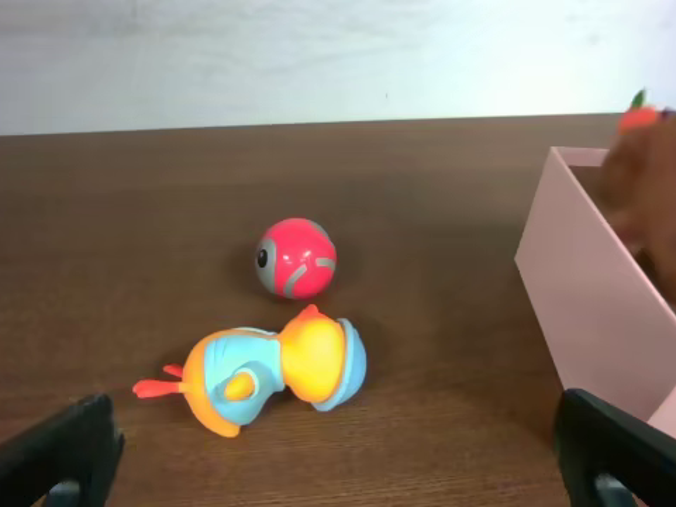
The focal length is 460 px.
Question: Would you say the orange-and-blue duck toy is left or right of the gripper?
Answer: Left, that's it.

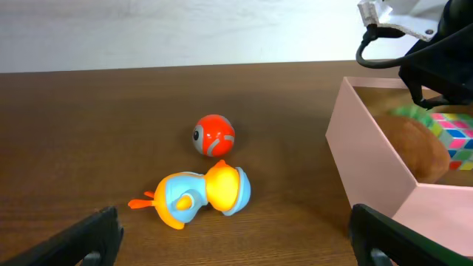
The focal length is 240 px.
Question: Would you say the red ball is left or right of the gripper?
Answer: Left, that's it.

